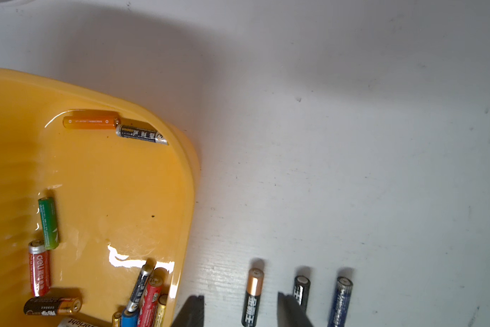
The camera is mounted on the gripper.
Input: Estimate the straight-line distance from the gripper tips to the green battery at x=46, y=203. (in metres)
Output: Approximately 0.20 metres
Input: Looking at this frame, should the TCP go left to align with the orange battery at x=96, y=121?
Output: Yes
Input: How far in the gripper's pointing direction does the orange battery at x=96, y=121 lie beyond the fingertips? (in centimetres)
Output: Approximately 12 centimetres
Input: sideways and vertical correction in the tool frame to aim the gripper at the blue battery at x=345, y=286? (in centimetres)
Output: 9 centimetres right / 8 centimetres down
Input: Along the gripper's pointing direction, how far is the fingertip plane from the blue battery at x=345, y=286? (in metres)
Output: Approximately 0.08 metres
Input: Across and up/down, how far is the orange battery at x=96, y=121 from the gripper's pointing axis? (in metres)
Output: 0.11 metres left / 0.04 metres up
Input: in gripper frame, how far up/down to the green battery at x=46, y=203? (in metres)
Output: 0.03 metres down
